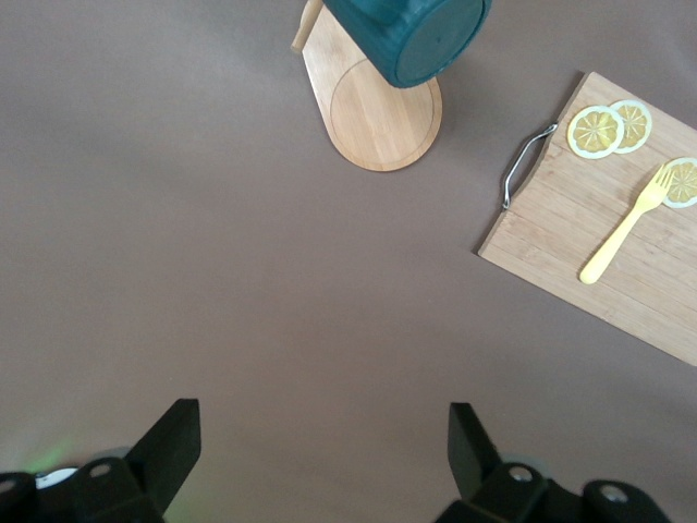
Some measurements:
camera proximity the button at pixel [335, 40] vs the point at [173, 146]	Not in this picture.
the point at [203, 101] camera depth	0.502 m.
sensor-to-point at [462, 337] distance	0.563 m.
